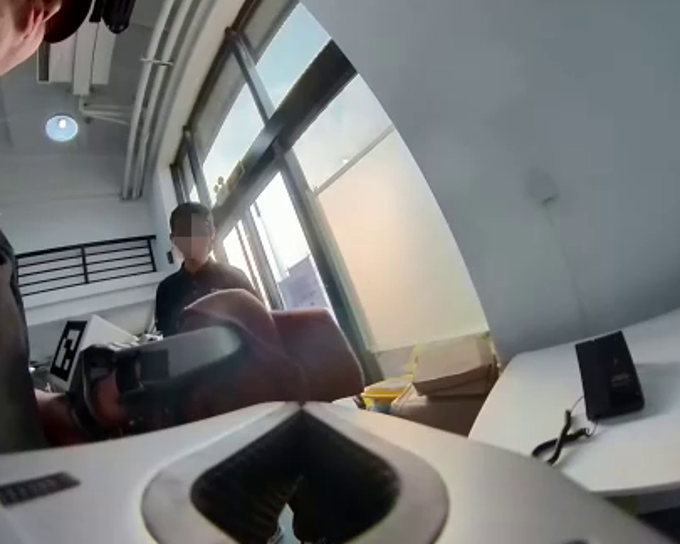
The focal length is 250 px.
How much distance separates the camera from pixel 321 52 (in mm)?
1401

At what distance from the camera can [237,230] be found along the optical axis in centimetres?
250.1

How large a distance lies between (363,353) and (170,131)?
13.125ft

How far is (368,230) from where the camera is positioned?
5.280 feet

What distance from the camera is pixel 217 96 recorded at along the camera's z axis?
2615 millimetres

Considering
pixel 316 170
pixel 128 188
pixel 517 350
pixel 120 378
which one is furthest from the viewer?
pixel 128 188

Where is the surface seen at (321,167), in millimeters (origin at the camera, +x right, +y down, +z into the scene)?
(-120, -764, 1771)

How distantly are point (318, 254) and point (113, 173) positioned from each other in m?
4.898

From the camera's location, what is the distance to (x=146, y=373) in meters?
0.134

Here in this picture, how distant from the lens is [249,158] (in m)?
2.053

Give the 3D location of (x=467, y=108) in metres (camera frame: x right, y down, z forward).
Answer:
(0.498, -0.610, 0.840)

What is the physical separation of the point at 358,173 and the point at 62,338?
163.2cm

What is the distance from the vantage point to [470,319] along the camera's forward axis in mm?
1295

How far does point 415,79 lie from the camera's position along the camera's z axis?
923 millimetres

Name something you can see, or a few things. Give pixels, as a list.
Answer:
- phone (608, 375)

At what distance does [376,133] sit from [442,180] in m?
0.710

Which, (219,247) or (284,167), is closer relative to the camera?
(284,167)

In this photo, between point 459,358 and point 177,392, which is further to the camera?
point 459,358
